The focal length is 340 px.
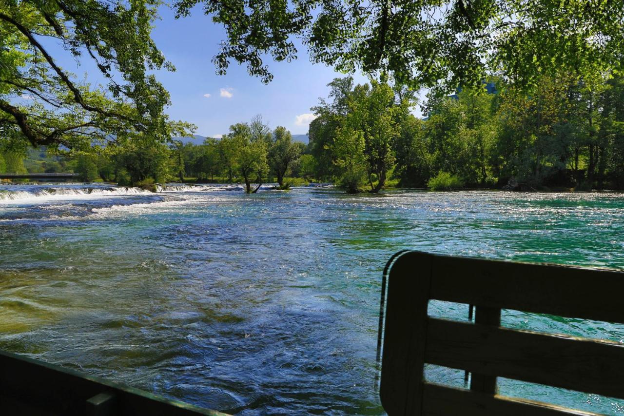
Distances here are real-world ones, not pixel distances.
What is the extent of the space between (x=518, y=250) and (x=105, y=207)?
1029 inches

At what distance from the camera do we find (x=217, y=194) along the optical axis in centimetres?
4738

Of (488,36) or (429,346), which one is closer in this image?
(429,346)

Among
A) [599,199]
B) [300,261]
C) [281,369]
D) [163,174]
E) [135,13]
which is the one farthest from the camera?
[163,174]

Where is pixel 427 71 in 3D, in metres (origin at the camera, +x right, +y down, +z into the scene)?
(3.69, -4.33, 10.91)

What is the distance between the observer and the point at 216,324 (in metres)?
5.52

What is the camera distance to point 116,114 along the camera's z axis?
1678 centimetres

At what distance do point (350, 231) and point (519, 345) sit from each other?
13.2m

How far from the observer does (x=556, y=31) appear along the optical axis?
400 inches

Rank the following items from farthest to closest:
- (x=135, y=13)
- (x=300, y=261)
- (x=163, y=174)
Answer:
(x=163, y=174), (x=135, y=13), (x=300, y=261)

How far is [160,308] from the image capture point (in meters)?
6.09

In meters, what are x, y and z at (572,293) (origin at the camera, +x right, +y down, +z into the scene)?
(1.36, 0.44, 1.79)

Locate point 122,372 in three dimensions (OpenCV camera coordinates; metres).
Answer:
(-2.19, 1.90, 3.96)

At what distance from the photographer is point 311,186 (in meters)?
75.8

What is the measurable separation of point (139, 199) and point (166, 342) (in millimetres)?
32740

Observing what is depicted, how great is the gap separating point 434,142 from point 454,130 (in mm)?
3746

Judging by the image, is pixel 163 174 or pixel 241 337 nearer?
pixel 241 337

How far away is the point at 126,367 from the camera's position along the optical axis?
409 centimetres

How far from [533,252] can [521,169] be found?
4011 cm

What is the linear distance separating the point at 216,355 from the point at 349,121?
40.4m

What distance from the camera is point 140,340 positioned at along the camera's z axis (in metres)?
4.82

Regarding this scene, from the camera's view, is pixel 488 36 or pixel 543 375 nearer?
pixel 543 375

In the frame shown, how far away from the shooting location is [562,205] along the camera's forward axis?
24.8 m
